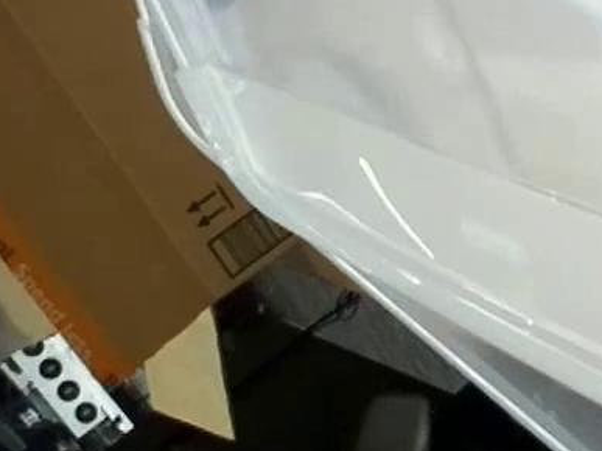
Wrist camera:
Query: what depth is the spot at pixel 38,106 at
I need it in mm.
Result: 901 millimeters
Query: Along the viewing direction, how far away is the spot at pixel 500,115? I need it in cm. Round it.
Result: 37 centimeters
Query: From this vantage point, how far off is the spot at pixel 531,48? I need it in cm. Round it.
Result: 34 centimeters
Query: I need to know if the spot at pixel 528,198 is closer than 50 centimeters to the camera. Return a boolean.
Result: true
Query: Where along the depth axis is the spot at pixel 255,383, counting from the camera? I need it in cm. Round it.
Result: 170 centimeters
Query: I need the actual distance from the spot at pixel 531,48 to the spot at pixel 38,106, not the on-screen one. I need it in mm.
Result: 617 millimeters
